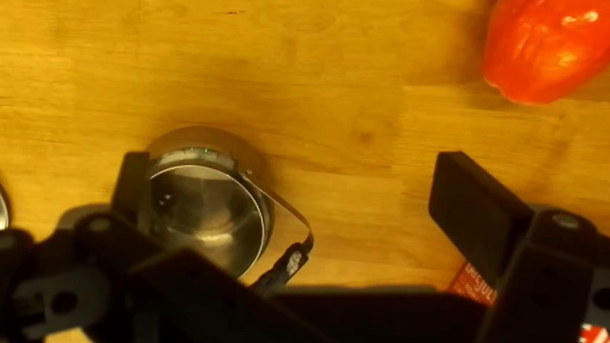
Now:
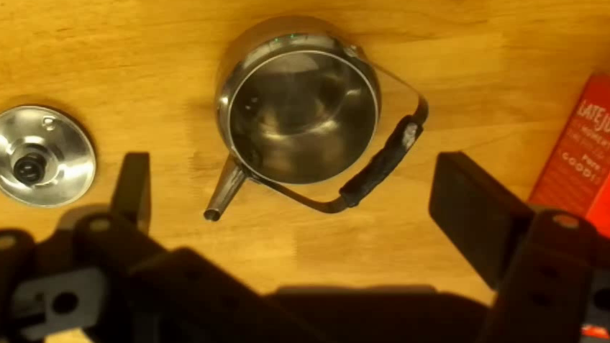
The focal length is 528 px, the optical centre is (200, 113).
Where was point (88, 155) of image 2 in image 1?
[2, 218]
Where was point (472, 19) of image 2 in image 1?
[377, 162]
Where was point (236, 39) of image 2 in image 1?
[158, 138]
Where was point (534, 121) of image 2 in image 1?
[425, 269]
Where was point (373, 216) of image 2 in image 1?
hidden
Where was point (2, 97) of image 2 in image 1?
out of view
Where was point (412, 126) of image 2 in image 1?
[297, 255]
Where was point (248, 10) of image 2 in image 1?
[174, 114]
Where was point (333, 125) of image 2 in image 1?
[229, 238]
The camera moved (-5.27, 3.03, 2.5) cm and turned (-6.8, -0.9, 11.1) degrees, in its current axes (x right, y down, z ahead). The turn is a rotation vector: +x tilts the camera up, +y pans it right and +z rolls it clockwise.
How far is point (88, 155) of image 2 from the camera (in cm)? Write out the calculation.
Same point in image 1: (2, 218)
Lens distortion: small
Corrected for the turn = (2, 218) rotated by (6.8, 0.9, -11.1) degrees = (33, 188)
Parallax in x = 33 - 88 = -55 px
Pixels from centre = 33 - 200 = -167 px
Depth = (focal length * move right - pixels from centre * move ahead) / parallax = (528 * (-5.27) - (-167) * 2.5) / (-55) = (-2782.56 - (-417.5)) / (-55) = -2365.06 / (-55) = 43.0 cm
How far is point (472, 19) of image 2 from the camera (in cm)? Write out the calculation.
Same point in image 1: (377, 162)
Lens distortion: small
Corrected for the turn = (377, 162) rotated by (6.8, 0.9, -11.1) degrees = (386, 64)
Parallax in x = 386 - 472 = -86 px
Pixels from centre = 386 - 200 = 186 px
Depth = (focal length * move right - pixels from centre * move ahead) / parallax = (528 * (-5.27) - 186 * 2.5) / (-86) = (-2782.56 - 465) / (-86) = -3247.56 / (-86) = 37.8 cm
